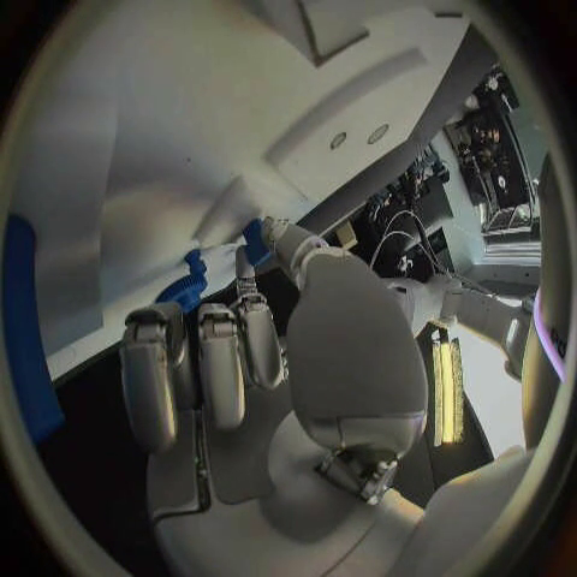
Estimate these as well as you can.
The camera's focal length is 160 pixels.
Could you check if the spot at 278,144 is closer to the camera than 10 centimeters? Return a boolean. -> true
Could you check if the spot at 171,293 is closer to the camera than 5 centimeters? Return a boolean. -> false
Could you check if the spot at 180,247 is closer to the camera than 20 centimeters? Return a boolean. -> true
